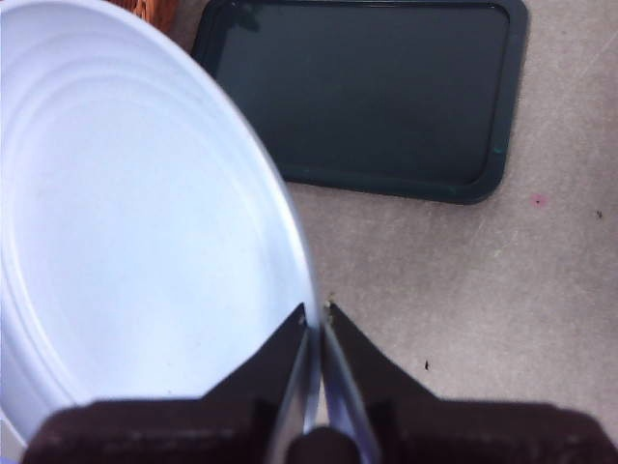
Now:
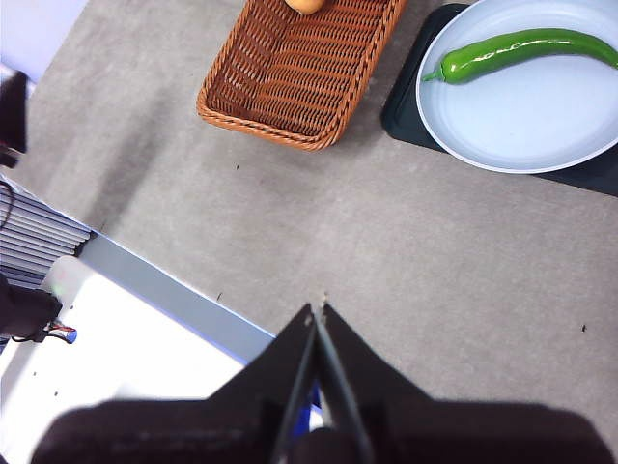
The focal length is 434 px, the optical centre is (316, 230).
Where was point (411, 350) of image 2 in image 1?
hidden
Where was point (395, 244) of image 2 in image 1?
hidden
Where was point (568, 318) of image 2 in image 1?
[408, 356]
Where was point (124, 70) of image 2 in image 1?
out of view
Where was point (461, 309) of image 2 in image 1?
hidden
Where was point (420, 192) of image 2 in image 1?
hidden
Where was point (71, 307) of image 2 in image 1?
out of view
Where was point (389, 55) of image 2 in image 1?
hidden
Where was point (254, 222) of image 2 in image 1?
hidden
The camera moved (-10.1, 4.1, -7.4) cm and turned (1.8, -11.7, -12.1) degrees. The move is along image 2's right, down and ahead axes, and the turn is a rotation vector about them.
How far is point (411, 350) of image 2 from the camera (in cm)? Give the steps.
Match in image 1: hidden, so can't triangulate
Depth ≈ 38.9 cm
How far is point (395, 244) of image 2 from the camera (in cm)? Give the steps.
Match in image 1: hidden, so can't triangulate
Depth ≈ 42.5 cm
